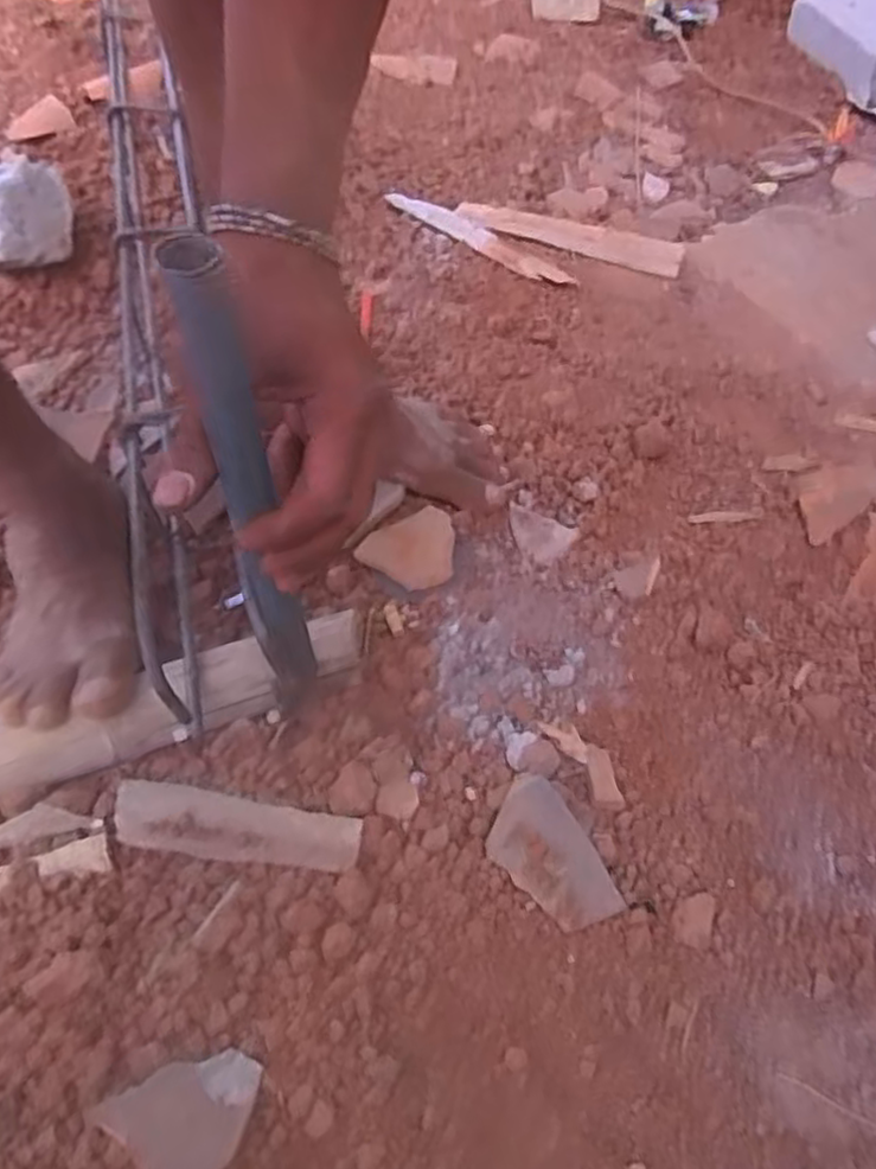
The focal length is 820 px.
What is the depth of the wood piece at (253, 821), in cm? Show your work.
Edges: (115, 808), (360, 849)
Real size ≈ 14.6 cm
Size in the image = sqrt((360 - 115)^2 + (849 - 808)^2) = 248 px
Distance = focal length * real size / size in the image = 820 * 14.6 / 248 = 48.3 cm
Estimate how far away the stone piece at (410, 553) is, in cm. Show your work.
Edges: (353, 552), (454, 552)
Real size ≈ 7.7 cm
Size in the image = 454 - 353 = 101 px
Distance = focal length * real size / size in the image = 820 * 7.7 / 101 = 62.5 cm
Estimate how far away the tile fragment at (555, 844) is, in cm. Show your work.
Edges: (512, 782), (606, 919)
Real size ≈ 9.7 cm
Size in the image = sqrt((606 - 512)^2 + (919 - 782)^2) = 166 px
Distance = focal length * real size / size in the image = 820 * 9.7 / 166 = 47.9 cm
